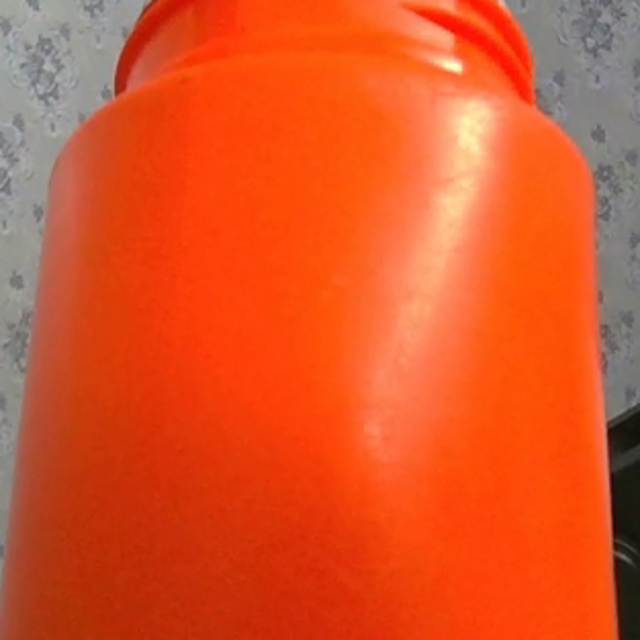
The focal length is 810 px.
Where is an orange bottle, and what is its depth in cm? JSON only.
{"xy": [307, 444], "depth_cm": 5.1}
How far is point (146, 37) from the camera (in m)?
0.073
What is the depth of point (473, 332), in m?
0.055
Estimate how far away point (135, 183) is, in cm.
5.9
